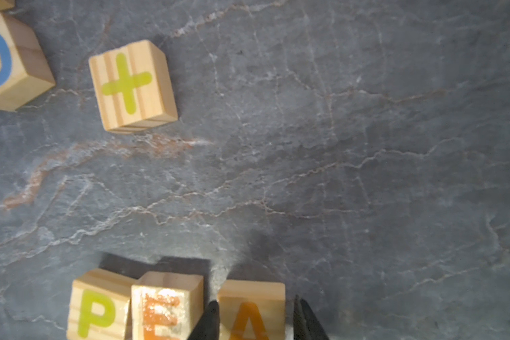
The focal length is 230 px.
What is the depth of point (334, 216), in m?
0.104
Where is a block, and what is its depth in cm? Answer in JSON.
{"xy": [131, 78], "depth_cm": 9.6}
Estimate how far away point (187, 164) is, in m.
0.110
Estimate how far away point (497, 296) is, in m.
0.098
